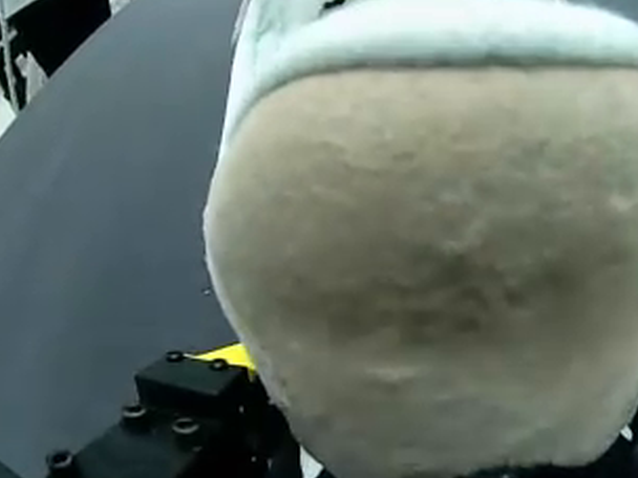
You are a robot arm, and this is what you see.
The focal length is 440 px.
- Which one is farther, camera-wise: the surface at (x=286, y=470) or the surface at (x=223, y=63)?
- the surface at (x=223, y=63)
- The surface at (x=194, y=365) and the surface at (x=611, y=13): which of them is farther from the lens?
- the surface at (x=611, y=13)
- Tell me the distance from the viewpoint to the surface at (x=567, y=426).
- 57 mm
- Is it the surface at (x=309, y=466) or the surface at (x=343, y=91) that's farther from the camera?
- the surface at (x=309, y=466)
